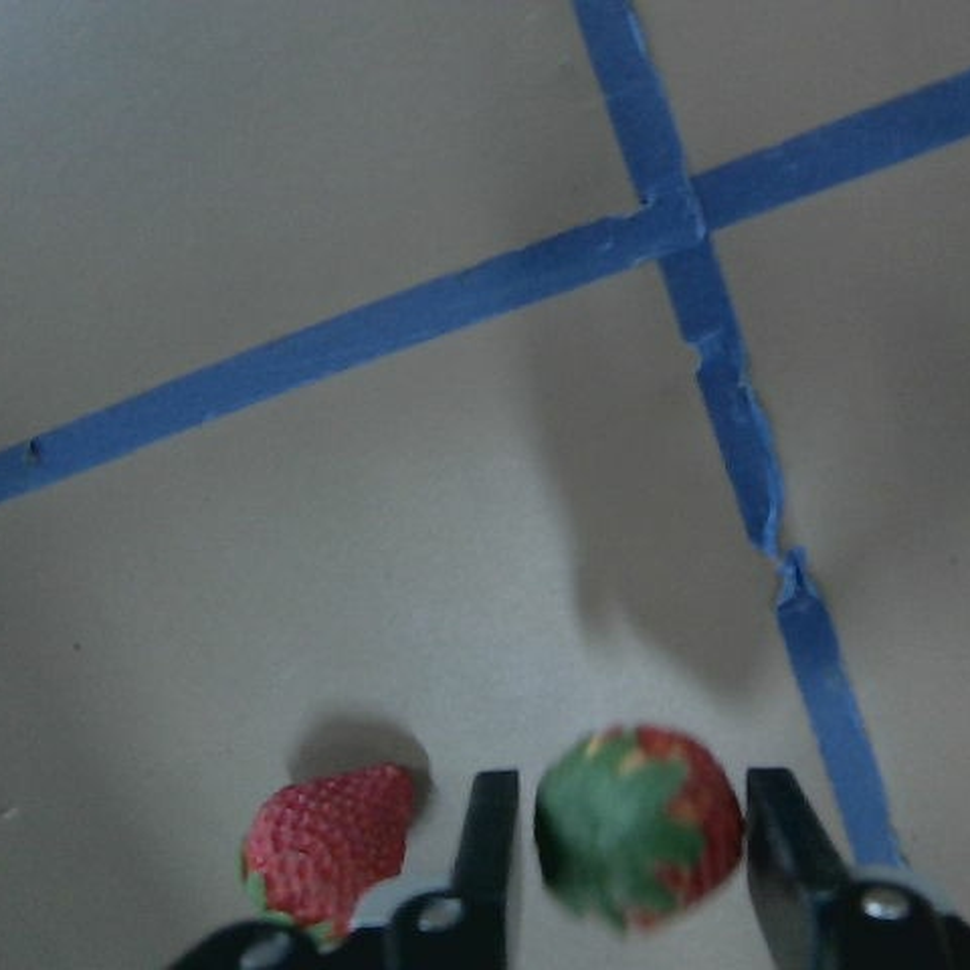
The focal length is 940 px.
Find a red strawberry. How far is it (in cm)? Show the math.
Pixel: (635, 809)
Edge pixels: (541, 870), (726, 778)
Apparent span = √((726 − 541)² + (870 − 778)²) = 207 px
Actual span ≈ 3.2 cm
Distance from the camera = focal length × actual span ÷ apparent span = 940 × 3.2 ÷ 207 = 14.5 cm
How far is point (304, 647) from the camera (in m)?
0.195
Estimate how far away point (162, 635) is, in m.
0.199
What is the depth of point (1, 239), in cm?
18.1
